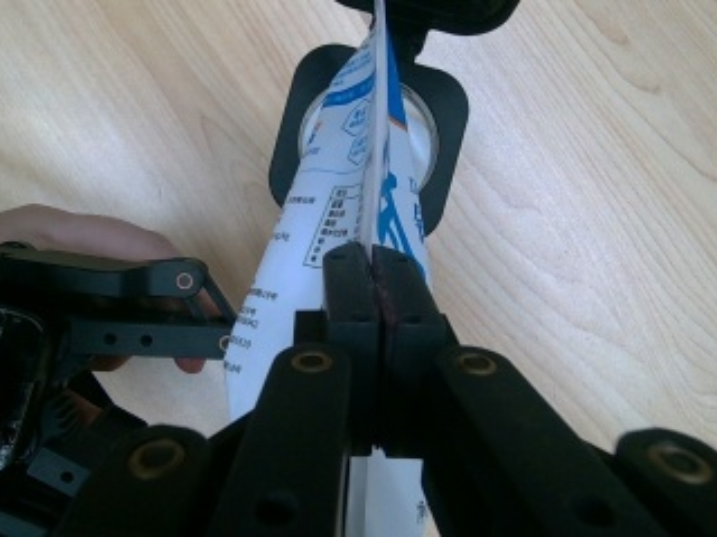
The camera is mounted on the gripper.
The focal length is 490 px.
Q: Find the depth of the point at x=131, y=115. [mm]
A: 271 mm
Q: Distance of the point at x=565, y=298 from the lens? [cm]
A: 29.1 cm
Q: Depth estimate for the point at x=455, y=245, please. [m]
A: 0.285 m
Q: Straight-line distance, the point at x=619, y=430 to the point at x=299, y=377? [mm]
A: 289 mm
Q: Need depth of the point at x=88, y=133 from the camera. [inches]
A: 10.6 in
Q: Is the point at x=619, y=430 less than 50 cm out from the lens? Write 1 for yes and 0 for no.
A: 1
